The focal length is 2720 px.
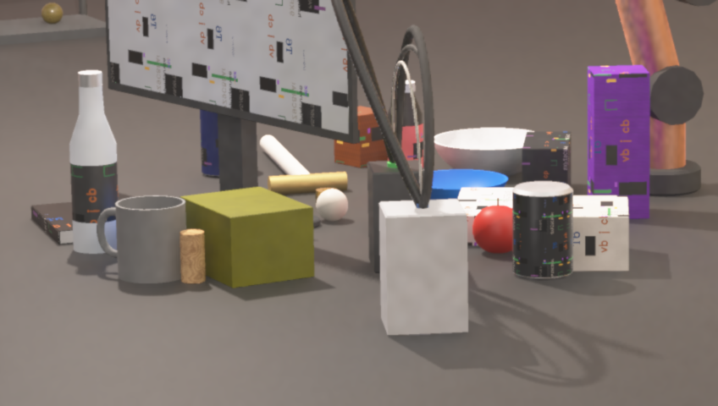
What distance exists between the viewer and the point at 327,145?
13.735ft

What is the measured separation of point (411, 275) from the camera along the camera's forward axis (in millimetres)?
3042

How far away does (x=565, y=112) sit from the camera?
14.561 feet

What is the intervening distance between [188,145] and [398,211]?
1.21 meters

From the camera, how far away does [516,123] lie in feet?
14.24

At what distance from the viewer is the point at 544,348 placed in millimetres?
2991

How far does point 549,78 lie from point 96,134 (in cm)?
147.4

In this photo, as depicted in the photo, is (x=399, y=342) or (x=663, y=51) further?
(x=663, y=51)

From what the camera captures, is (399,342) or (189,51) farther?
(189,51)

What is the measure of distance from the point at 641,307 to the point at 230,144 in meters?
0.72

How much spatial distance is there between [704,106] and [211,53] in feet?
3.71

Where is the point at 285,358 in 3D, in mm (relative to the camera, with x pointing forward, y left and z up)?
(2973, 80, -170)

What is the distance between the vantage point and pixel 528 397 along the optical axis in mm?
2806

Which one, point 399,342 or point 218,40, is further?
point 218,40

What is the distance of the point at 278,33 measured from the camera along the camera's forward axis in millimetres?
3499

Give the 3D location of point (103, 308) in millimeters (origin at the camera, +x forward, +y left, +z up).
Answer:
(3207, 301, -124)

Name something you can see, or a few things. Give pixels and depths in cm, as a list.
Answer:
- bottle (92, 167): 346.7 cm
- hammer (297, 172): 386.7 cm

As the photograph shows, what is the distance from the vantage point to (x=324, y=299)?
322.8cm
